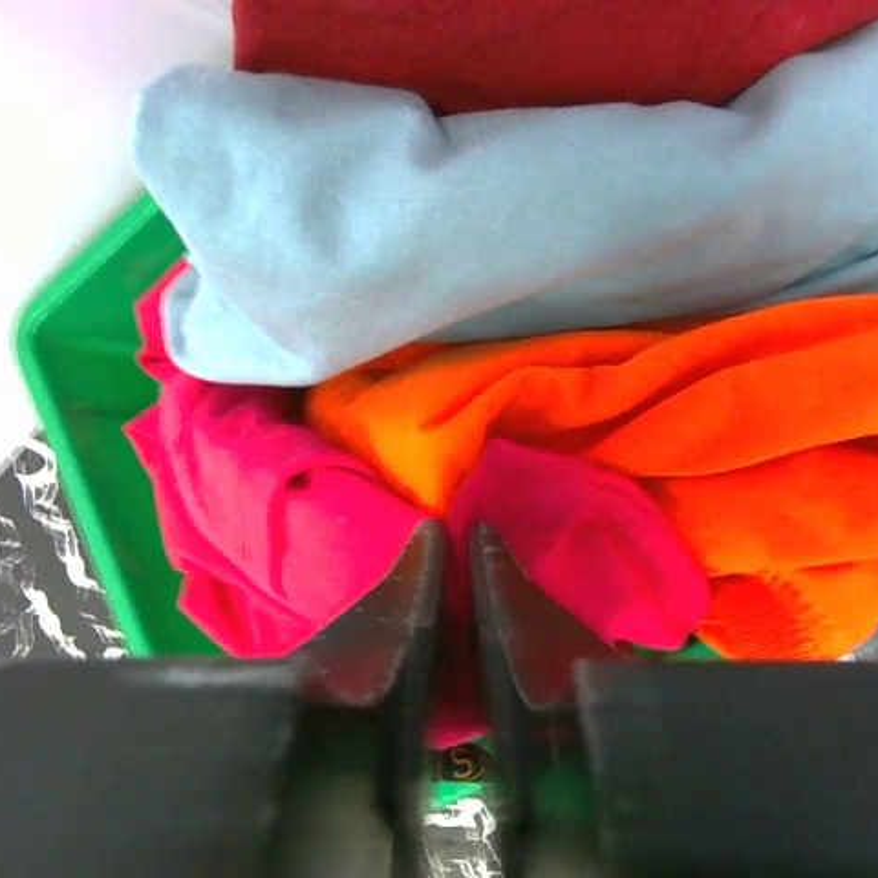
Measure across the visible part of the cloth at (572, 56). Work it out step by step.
True span ≈ 12.7 cm
Edges: (235, 56), (791, 56)
Span in pixels = 791 - 235 = 556 px
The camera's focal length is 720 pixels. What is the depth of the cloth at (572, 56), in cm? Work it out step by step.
Distance from the camera = focal length · true span / span in pixels = 720 · 12.7 / 556 = 16.4 cm
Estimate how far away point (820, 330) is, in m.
0.14
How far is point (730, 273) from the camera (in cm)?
15.4
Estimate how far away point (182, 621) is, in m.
0.27
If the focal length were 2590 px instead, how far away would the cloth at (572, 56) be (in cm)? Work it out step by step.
Distance from the camera = focal length · true span / span in pixels = 2590 · 12.7 / 556 = 59.2 cm
